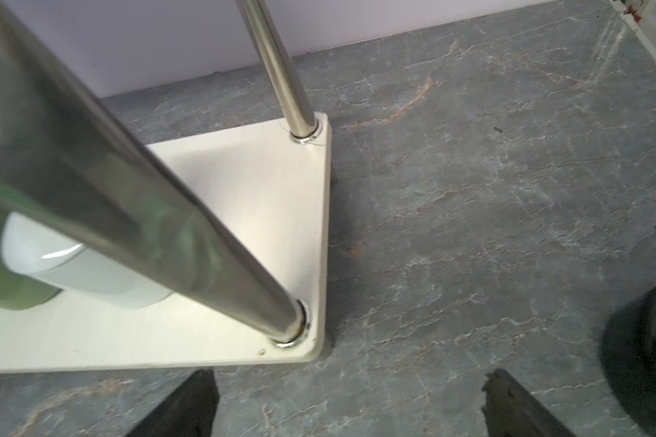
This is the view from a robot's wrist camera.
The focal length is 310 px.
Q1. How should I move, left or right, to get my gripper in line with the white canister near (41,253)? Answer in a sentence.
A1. To bring the tool in line with the white canister, nudge it left.

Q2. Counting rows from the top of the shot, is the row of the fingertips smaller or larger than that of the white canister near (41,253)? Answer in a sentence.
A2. The row number is larger for the fingertips.

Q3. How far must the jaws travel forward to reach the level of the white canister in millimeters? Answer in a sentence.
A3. In the gripper's forward direction, the gap from the tips to the white canister measures 76 millimetres.

